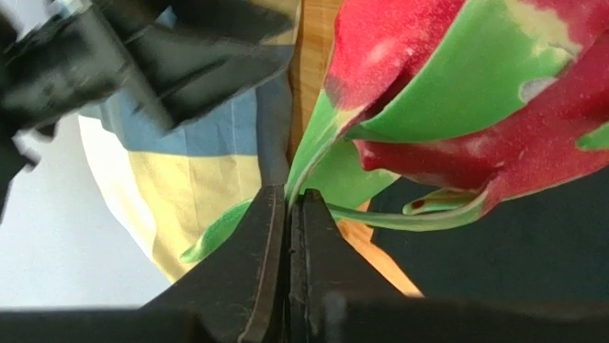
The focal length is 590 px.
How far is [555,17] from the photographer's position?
0.350 ft

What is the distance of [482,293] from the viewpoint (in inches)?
18.52

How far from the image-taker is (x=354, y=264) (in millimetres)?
95

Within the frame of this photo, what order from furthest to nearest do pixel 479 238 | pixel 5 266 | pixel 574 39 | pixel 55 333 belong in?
pixel 5 266 → pixel 479 238 → pixel 574 39 → pixel 55 333

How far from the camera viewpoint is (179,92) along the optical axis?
35.2cm

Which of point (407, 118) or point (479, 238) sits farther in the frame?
point (479, 238)

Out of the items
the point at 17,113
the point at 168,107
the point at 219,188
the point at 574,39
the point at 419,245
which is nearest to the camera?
the point at 574,39

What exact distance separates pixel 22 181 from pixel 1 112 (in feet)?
1.429

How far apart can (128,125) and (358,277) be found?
541 mm

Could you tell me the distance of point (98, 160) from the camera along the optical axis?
26.51 inches

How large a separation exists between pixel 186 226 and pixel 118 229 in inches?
12.33

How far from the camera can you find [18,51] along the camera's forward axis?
37.1 centimetres

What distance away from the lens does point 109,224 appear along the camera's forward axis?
2.891 feet

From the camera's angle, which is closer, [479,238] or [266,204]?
[266,204]

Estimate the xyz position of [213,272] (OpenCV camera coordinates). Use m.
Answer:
(-0.014, 0.015, 0.091)

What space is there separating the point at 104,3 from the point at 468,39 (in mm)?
258

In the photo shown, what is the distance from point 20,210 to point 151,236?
255 millimetres

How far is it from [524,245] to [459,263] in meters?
0.066

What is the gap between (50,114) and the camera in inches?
15.40

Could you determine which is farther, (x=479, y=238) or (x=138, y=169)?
(x=138, y=169)

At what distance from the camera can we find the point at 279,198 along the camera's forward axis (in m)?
0.135

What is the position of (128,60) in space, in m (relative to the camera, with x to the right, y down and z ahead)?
(-0.101, -0.064, 0.332)

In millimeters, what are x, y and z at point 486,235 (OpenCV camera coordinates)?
(135, 47, 449)
